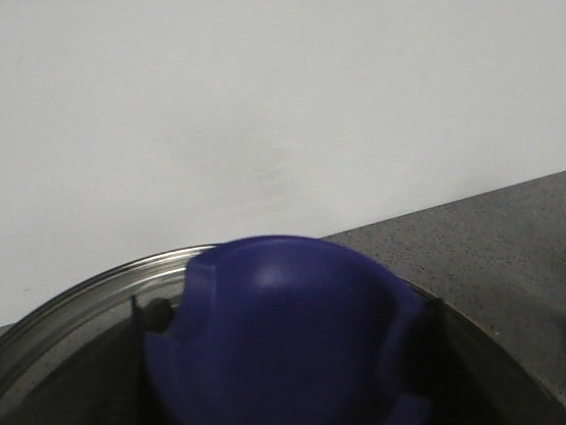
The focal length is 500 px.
**Is the point at [136, 312] more distant from the camera than 55 mm?**
Yes

**Estimate the camera's range to the point at [73, 276]. In millimetres, please. A rough figure will do.**
380 mm

**Work out how far the point at [396, 191] is from the camera's viewpoint. In millimetres, please. A rough figure will do.**
482 mm

**Estimate depth: the point at [161, 397]. In millimetres, please. A rough figure will do.**
83 mm

**Does the gap between the lens and the point at [65, 137] exceed 140 mm?**
Yes

**How far apart are the point at [136, 312] and the point at [73, 276] in real space, point to point? In millimetres, please. A rough figure will do.**
310 mm

